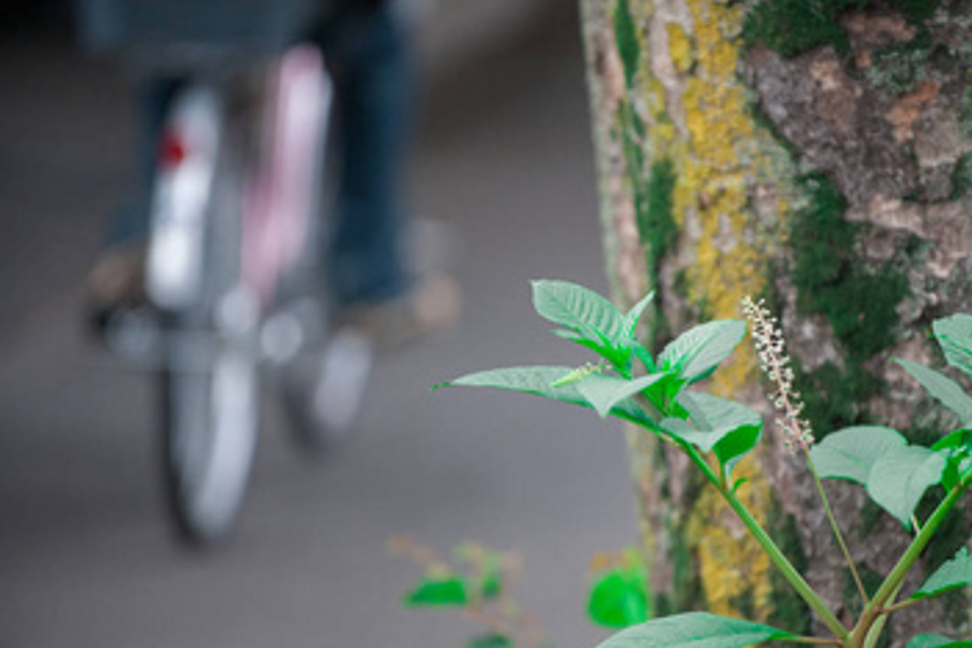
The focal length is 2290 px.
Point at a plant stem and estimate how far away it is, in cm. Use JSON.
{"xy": [774, 552], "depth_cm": 111.0}
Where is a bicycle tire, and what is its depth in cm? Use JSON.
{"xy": [214, 375], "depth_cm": 331.1}
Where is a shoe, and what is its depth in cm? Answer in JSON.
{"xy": [408, 314], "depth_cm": 376.7}
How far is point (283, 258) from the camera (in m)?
3.505
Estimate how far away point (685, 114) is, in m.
1.360
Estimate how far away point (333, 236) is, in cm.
366.0
